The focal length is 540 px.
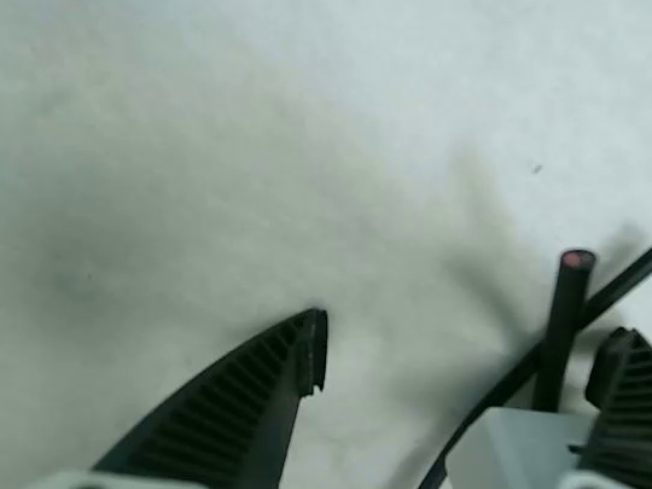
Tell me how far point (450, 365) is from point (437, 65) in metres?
0.069

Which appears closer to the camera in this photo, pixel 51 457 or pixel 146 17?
pixel 146 17

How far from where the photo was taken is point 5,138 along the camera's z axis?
117mm

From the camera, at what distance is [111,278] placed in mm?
127

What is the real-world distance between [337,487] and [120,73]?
0.114m

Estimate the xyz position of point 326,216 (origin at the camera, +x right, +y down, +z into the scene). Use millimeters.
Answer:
(0, -6, 117)

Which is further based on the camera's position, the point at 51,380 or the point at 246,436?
the point at 51,380

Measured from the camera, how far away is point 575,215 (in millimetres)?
114

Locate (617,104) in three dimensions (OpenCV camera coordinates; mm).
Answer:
(57, -28, 105)

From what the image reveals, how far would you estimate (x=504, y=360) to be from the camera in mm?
128

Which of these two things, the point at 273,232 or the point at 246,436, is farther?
the point at 273,232

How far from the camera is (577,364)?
12.8cm

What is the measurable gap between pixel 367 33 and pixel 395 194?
0.032 meters

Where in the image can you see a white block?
(511, 450)

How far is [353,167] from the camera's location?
0.113 m

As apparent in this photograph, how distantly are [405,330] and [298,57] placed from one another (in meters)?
0.064

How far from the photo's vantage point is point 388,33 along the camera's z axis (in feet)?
0.340

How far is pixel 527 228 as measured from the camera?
4.54 inches
